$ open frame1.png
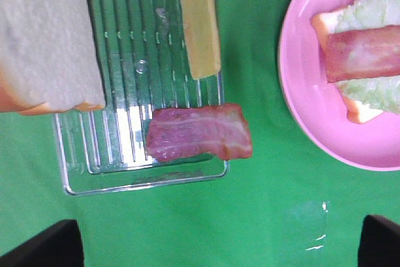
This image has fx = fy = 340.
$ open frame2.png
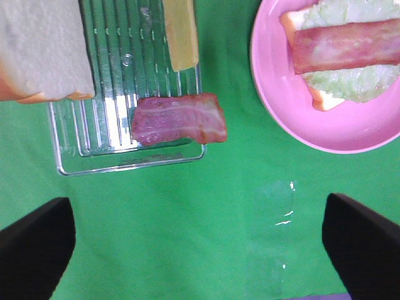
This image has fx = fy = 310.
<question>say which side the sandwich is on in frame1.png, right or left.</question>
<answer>right</answer>
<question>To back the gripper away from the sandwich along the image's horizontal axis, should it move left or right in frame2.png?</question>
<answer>left</answer>
